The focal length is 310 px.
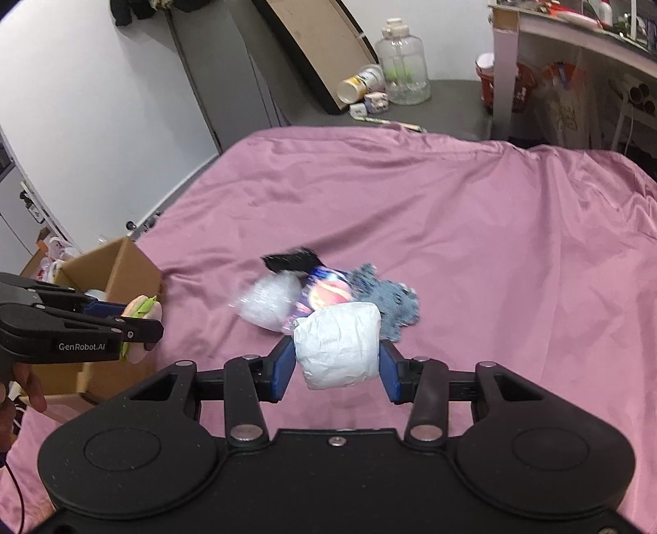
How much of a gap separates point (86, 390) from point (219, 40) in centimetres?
142.9

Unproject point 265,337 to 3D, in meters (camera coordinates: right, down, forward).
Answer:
(-0.070, 0.064, 0.290)

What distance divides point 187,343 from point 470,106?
29.70 inches

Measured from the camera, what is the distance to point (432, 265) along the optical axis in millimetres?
300

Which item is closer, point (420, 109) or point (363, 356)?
point (363, 356)

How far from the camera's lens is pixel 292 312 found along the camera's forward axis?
0.876 feet

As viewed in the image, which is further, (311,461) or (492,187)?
(492,187)

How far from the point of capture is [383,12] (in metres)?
0.70

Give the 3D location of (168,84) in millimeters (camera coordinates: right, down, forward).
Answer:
(-848, -941, 1158)

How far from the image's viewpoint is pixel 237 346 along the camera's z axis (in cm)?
29.0

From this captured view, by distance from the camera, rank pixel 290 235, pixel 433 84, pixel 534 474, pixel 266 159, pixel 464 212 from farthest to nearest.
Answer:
pixel 433 84 → pixel 266 159 → pixel 290 235 → pixel 464 212 → pixel 534 474

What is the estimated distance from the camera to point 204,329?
312 mm

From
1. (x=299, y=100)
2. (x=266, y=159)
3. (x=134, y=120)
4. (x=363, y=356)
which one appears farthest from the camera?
(x=134, y=120)

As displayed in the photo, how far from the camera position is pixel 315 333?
0.460 ft

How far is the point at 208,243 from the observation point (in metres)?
0.41

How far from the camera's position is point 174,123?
1285 millimetres

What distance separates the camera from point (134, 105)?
104.6 cm

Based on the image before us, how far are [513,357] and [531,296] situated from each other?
0.209 ft

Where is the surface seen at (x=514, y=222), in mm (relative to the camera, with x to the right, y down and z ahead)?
(200, -55, 303)

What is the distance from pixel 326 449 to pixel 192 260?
38.8cm

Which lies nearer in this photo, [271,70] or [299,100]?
[271,70]

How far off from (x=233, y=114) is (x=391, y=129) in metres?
1.20

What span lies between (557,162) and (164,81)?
1.62 m
